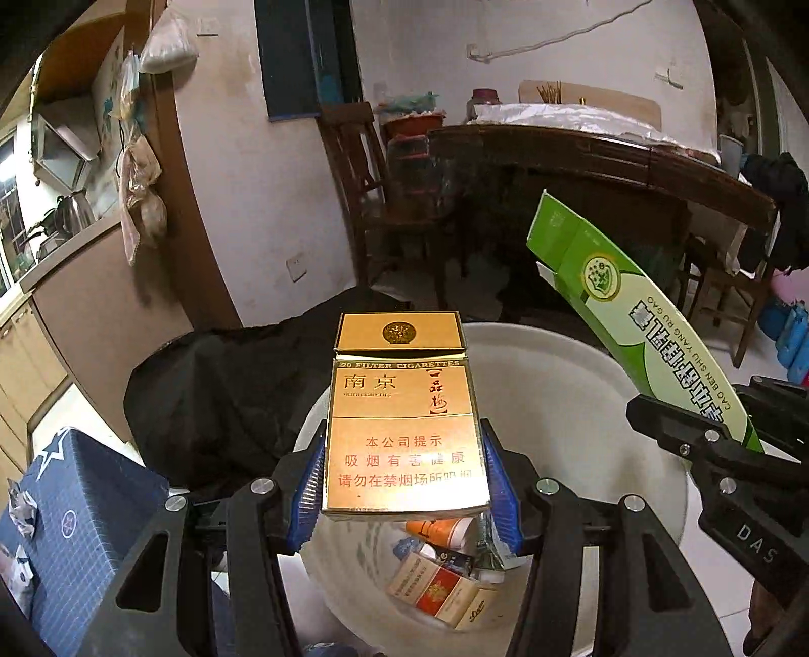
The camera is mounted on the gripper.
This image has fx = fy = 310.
[INFO] the gold cigarette pack camera range: 10.2 cm
[INFO] required jaw opening for the gold cigarette pack: 5.4 cm
[INFO] the bucket near (554, 397) camera distance: 24.8 cm
